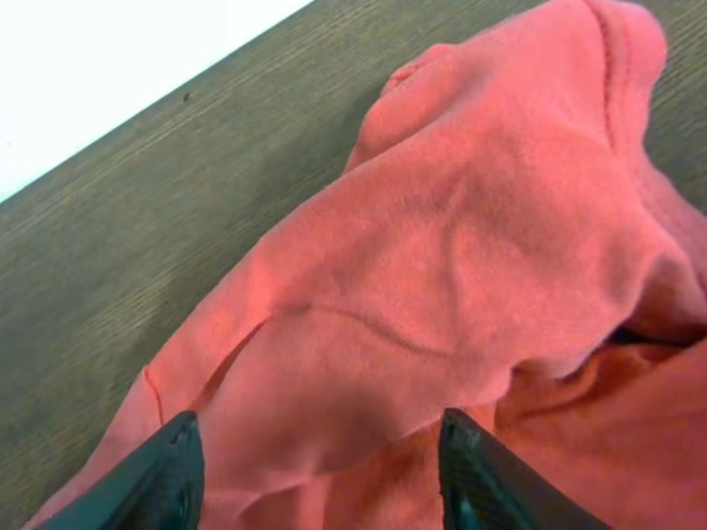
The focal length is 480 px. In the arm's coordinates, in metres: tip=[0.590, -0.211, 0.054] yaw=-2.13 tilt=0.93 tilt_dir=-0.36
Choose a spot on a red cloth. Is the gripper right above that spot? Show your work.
Red cloth: pixel (501, 237)
Where the gripper would land: (348, 448)
Gap right in the picture ~ 0.042 m
Gap up in the picture ~ 0.046 m
Picture right, in the arm's axes = (cos(yaw), sin(yaw)) = (cos(-2.13), sin(-2.13)) = (-0.531, -0.848)
Picture up, in the arm's axes = (-sin(yaw), cos(yaw)) = (0.848, -0.531)
Move = gap right * picture right + gap up * picture up = 0.042 * (-0.531, -0.848) + 0.046 * (0.848, -0.531) = (0.017, -0.060) m
New position = tip + move = (0.590, -0.211) + (0.017, -0.060) = (0.607, -0.271) m
Distance to move = sqrt(0.017**2 + (-0.060)**2) = 0.062 m
Lined up (within 0.02 m)? 0.062 >= 0.02, so no
